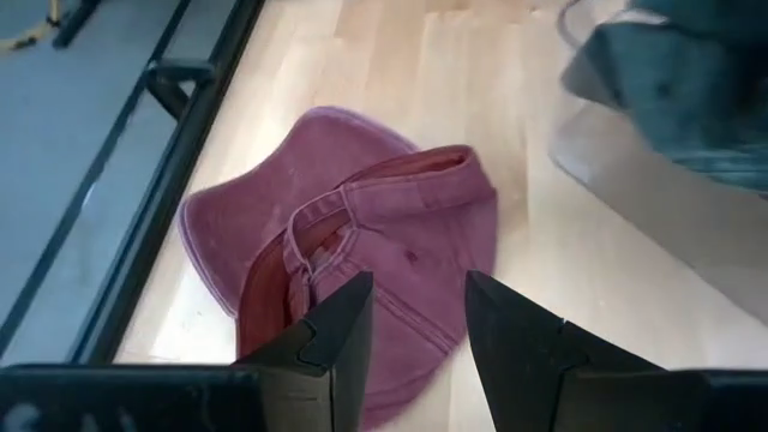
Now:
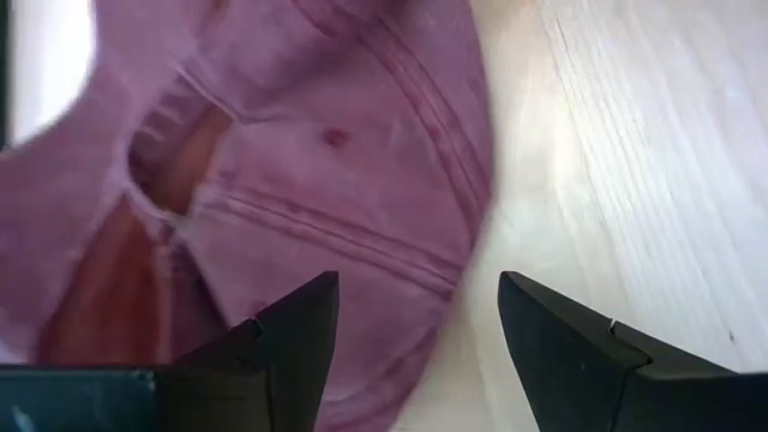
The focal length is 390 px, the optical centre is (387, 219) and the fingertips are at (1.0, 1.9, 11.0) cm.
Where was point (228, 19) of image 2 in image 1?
[381, 179]
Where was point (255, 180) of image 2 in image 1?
[358, 260]
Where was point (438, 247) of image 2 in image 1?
[447, 331]
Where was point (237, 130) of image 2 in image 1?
[355, 229]
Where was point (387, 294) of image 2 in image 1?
[416, 343]
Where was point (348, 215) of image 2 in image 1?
[406, 298]
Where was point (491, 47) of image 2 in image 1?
[502, 240]
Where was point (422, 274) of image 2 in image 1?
[435, 342]
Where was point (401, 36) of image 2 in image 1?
[460, 219]
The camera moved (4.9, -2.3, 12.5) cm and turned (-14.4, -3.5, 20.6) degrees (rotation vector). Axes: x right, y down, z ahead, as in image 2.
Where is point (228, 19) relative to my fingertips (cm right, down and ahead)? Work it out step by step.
In image 1: (381, 179)
Lens distortion: small
With the camera's turn undone = (381, 179) rotated by (14.4, 3.5, -20.6) degrees = (372, 78)
Disparity in x = 372 - 228 = 144 px
Pixels from centre = 372 - 387 = -15 px
Depth = (focal length × move right - pixels from centre × move ahead) / disparity = (390 × 4.9 - (-15) × 12.5) / 144 = (1911 - (-187.5)) / 144 = 2098.5 / 144 = 14.6 cm
Right of the camera = (x - centre x) × depth / focal length = (228 - 387) × 14.6 / 390 = -6.0 cm
Down from the camera = (y - centre y) × depth / focal length = (19 - 219) × 14.6 / 390 = -7.5 cm
Offset = (right, down, depth) - fingertips = (-6.0, -7.5, 14.6) - (1.0, 1.9, 11.0) = (-7.0, -9.4, 3.6) cm
Would the fingertips close on that exact spot? no
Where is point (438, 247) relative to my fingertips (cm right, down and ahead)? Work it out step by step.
In image 1: (447, 331)
Lens distortion: small
With the camera's turn undone = (447, 331) rotated by (14.4, 3.5, -20.6) degrees = (487, 201)
Disparity in x = 487 - 438 = 49 px
Pixels from centre = 487 - 387 = 100 px
Depth = (focal length × move right - pixels from centre × move ahead) / disparity = (390 × 4.9 - 100 × 12.5) / 49 = (1911 - 1250) / 49 = 661 / 49 = 13.5 cm
Right of the camera = (x - centre x) × depth / focal length = (438 - 387) × 13.5 / 390 = 1.8 cm
Down from the camera = (y - centre y) × depth / focal length = (247 - 219) × 13.5 / 390 = 1.0 cm
Offset = (right, down, depth) - fingertips = (1.8, 1.0, 13.5) - (1.0, 1.9, 11.0) = (0.8, -0.9, 2.5) cm
Would the fingertips close on that exact spot? no
